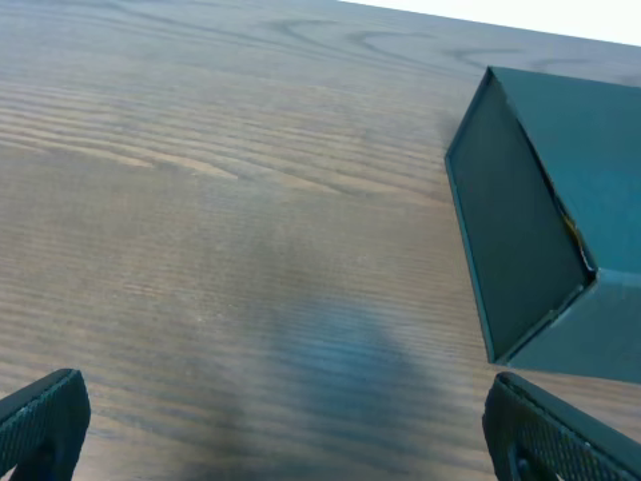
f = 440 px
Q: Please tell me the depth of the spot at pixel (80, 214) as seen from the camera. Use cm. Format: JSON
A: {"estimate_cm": 27}
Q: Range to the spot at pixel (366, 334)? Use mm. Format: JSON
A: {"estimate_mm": 247}
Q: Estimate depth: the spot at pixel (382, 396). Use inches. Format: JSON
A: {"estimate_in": 9}
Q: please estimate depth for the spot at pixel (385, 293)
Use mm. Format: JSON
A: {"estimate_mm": 268}
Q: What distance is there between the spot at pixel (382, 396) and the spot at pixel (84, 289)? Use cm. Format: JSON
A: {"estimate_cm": 17}
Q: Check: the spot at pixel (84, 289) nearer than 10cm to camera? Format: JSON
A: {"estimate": false}
